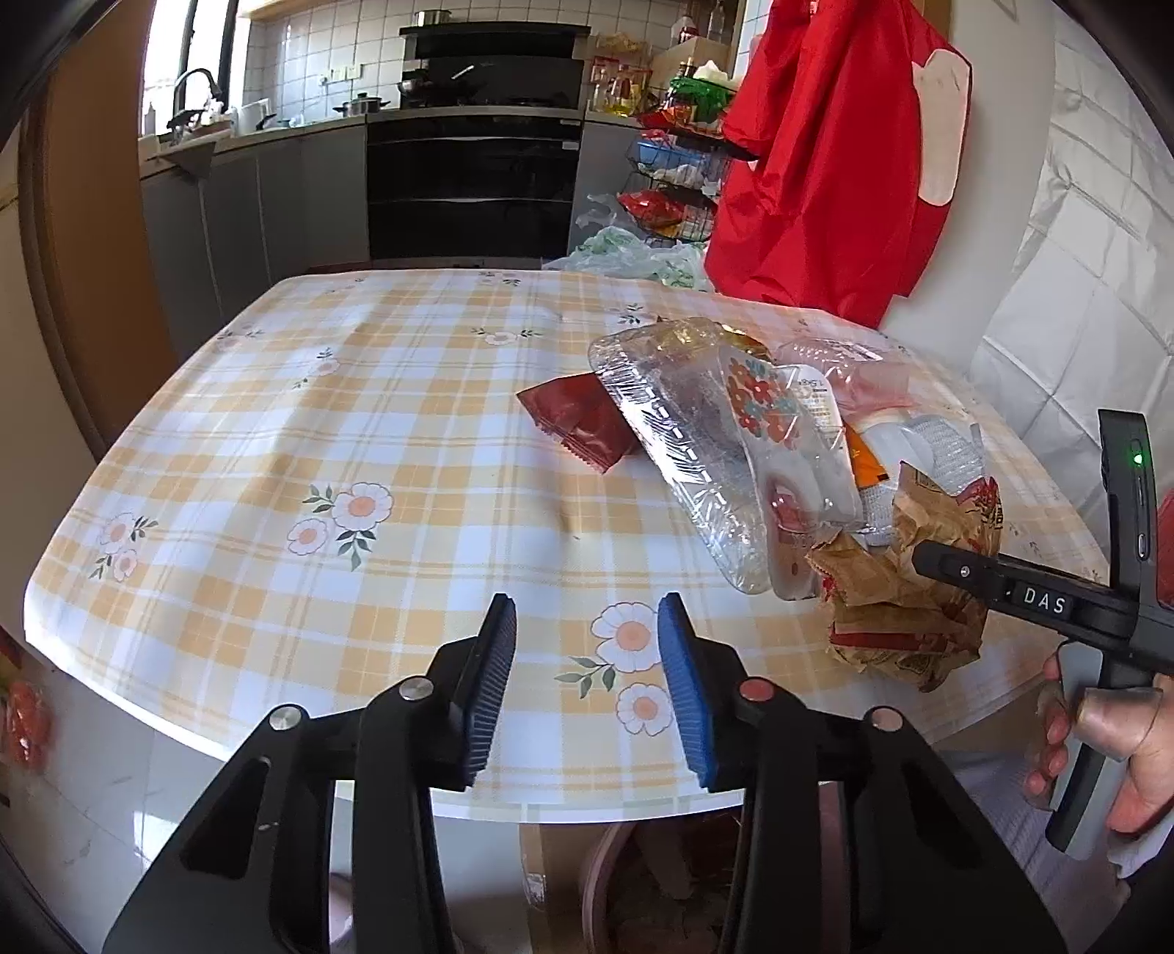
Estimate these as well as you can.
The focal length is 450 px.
[request] How wide is the dark red wrapper located at (580, 418), for grasping purposes? Give it in inches. Digits only.
[reply] 1.6
[request] Kindly provide the distance between the dark red wrapper located at (580, 418) and the red garment located at (838, 147). Give it in inches. Digits only.
[reply] 22.1
[request] Tell me how far into the scene the dark red wrapper located at (580, 418) sits, measured from the camera. Give it in inches. Digits only.
[reply] 10.3
[request] Let me know the depth of the bag located at (911, 586). Give it in inches. Digits only.
[reply] 6.9
